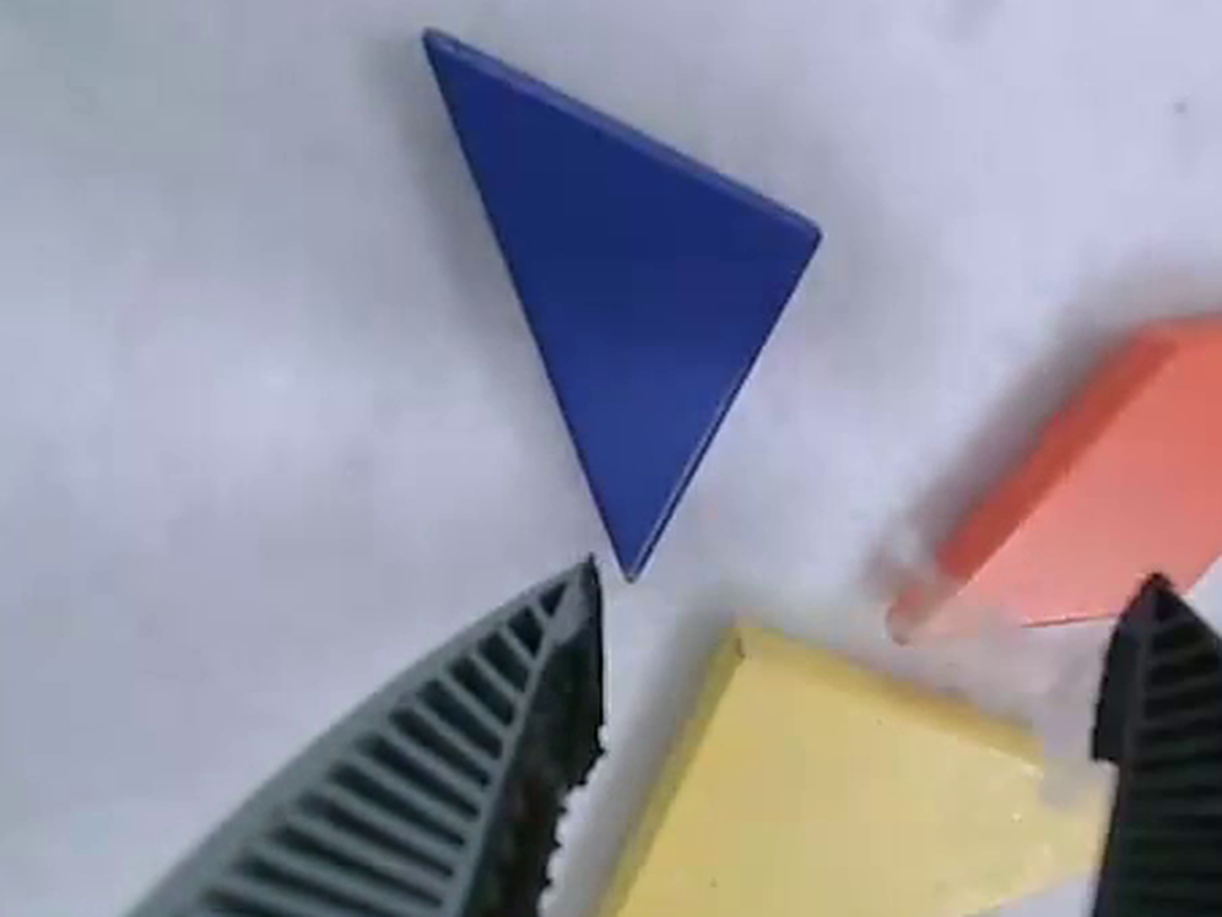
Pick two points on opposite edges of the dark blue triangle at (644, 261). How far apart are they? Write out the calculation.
Real span ≈ 3.1 cm
Opposite edges: (523, 308), (785, 208)
Apparent span = √((785 - 523)² + (308 - 208)²) = 280 px
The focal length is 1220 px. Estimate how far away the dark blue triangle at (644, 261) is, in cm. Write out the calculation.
Distance = focal length × real span / apparent span = 1220 × 3.1 / 280 = 13.5 cm
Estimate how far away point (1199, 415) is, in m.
0.141
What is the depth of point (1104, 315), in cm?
14.6
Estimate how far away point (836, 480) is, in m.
0.150
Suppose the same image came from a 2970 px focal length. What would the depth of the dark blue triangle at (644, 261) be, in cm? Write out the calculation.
Distance = focal length × real span / apparent span = 2970 × 3.1 / 280 = 32.9 cm
